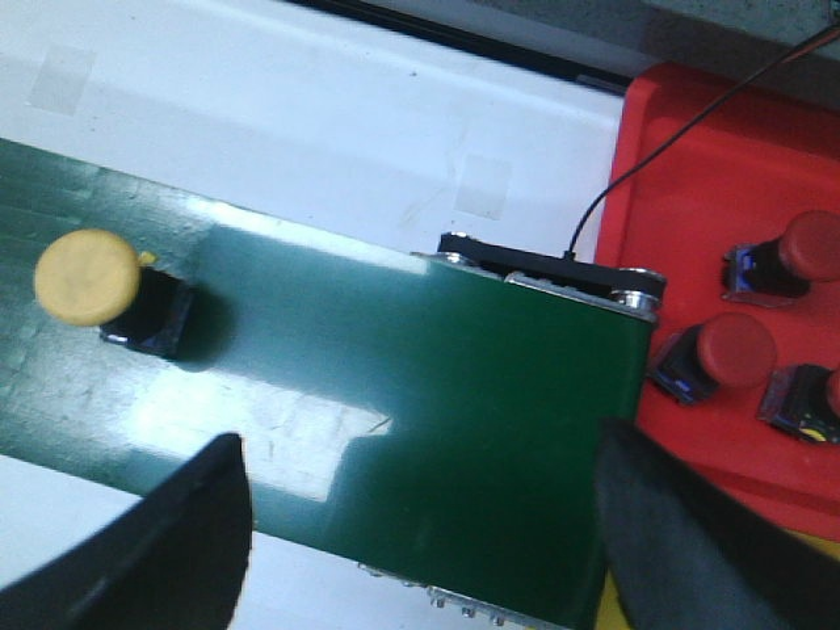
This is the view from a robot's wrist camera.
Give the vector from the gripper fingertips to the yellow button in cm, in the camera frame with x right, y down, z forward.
[-11.8, -4.3, 11.3]
